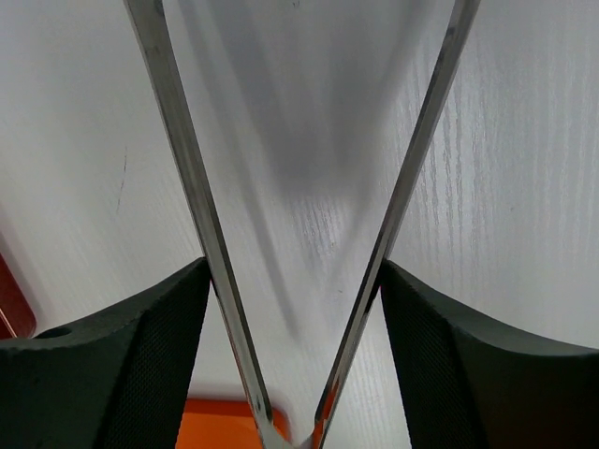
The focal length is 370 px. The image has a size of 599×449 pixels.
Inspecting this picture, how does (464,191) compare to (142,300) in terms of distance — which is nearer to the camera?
(142,300)

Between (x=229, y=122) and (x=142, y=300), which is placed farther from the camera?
(x=229, y=122)

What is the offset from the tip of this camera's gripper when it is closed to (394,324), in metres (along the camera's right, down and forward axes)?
(0.036, 0.017, -0.020)

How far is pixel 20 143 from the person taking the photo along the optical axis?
17.7cm

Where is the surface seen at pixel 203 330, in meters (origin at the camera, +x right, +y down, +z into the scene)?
(-0.059, 0.064, 0.221)

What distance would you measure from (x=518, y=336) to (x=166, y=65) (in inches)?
6.25

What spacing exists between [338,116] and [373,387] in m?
0.168

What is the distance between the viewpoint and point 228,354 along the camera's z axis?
0.228 meters

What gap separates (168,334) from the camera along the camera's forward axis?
10.4 centimetres

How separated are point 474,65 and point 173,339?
0.496 ft

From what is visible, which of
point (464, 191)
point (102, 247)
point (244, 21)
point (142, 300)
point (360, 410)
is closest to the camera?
point (142, 300)

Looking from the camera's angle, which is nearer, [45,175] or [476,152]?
[476,152]

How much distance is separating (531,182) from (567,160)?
0.67 inches

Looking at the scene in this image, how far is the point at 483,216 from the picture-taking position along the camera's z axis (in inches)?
6.82

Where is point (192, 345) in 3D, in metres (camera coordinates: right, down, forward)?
(-0.038, 0.042, 0.126)

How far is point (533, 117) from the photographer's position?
0.154 m

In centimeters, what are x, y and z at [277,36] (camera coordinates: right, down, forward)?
(-1.0, -7.6, 14.8)

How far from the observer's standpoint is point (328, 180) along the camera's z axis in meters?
0.172

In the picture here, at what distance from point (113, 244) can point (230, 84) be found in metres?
0.110

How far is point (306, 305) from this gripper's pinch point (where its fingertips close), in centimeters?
6.2

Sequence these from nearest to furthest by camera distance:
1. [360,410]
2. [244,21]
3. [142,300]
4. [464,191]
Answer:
[142,300], [244,21], [464,191], [360,410]

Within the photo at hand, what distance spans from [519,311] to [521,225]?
0.169 ft

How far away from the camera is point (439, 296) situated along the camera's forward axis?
0.105 m

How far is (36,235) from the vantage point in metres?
0.201

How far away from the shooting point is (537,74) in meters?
0.146

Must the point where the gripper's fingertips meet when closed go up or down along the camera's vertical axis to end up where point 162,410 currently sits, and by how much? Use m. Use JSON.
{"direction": "down", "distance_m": 0.033}

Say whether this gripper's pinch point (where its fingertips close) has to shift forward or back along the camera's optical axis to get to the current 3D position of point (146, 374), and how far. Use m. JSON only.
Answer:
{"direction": "back", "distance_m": 0.060}
